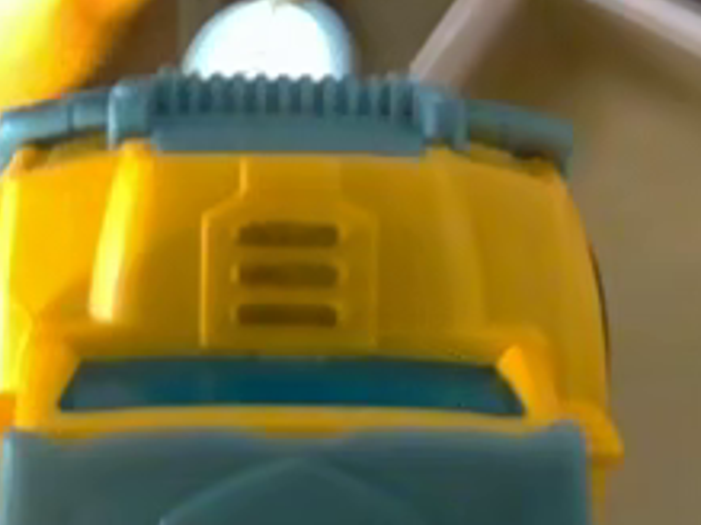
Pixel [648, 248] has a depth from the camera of 280 millimeters.
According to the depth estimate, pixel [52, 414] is 75 millimeters from the camera.
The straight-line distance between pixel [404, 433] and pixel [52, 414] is 26 millimeters.
